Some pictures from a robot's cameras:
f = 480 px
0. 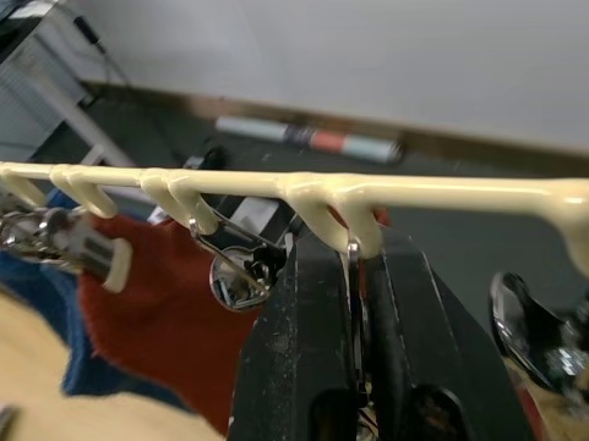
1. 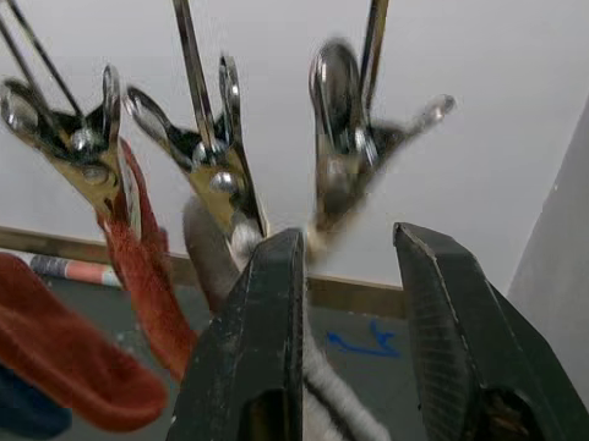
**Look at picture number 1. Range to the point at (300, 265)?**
0.09 metres

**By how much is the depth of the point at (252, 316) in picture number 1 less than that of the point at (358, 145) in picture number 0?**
1.16 metres

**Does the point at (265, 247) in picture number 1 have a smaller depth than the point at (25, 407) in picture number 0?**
yes

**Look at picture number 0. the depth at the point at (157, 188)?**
0.10 metres

